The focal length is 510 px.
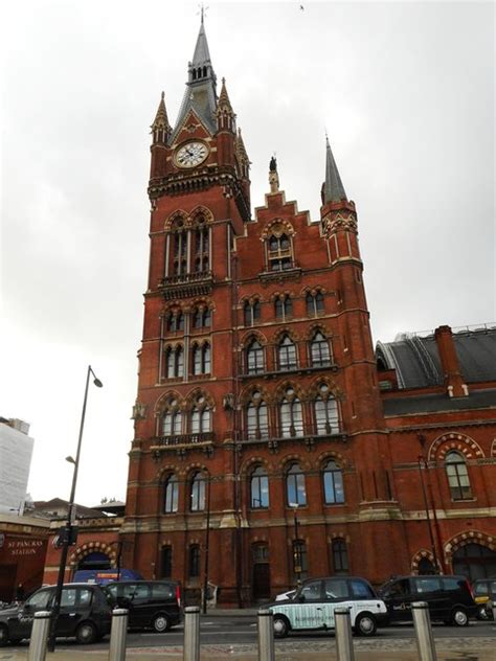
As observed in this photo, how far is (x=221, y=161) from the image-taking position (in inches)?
1791

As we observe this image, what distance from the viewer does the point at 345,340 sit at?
36.1m

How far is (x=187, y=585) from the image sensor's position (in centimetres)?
3272

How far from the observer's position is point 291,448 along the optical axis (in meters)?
34.5

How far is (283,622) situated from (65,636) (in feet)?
24.2

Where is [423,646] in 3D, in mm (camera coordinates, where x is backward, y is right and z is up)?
(-8922, 3082, -5566)

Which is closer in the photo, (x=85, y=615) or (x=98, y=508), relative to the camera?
(x=85, y=615)

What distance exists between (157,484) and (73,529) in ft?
64.7

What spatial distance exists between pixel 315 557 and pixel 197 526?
26.4 ft

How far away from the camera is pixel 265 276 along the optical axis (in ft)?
131

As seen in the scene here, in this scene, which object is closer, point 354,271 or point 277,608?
point 277,608

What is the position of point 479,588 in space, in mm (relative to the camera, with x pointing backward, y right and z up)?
(-21734, 9929, -11049)

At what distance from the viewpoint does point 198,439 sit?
35844 millimetres

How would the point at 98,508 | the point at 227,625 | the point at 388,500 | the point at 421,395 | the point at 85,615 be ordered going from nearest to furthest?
the point at 85,615
the point at 227,625
the point at 388,500
the point at 421,395
the point at 98,508

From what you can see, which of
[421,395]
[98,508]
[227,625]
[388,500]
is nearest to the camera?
[227,625]

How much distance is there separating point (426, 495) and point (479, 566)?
4732 millimetres

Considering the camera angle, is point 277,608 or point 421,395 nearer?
point 277,608

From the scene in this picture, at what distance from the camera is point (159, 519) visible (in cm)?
3481

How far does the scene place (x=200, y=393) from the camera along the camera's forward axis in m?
37.6

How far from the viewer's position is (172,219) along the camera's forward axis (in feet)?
147

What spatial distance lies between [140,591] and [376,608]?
910 cm

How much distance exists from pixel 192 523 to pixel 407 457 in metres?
14.9

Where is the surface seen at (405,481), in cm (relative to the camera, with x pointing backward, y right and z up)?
(-3195, 992, -952)
